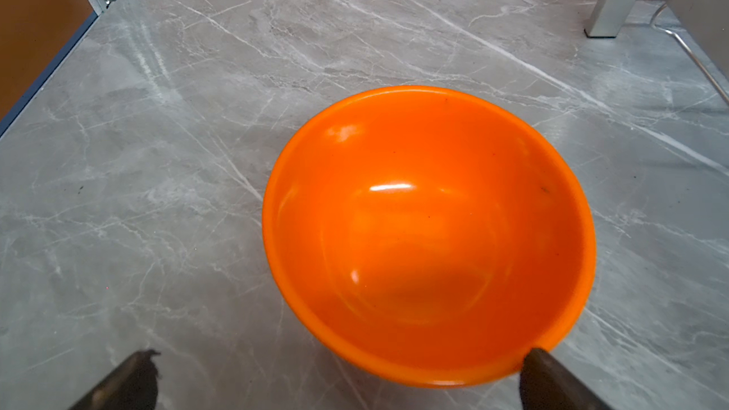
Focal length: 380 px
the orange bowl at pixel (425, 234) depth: 161 millimetres
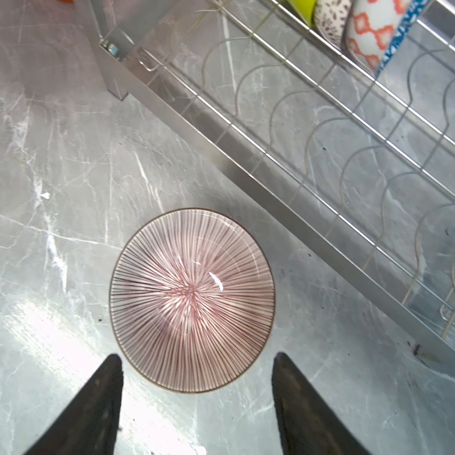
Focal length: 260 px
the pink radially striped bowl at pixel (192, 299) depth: 224 millimetres
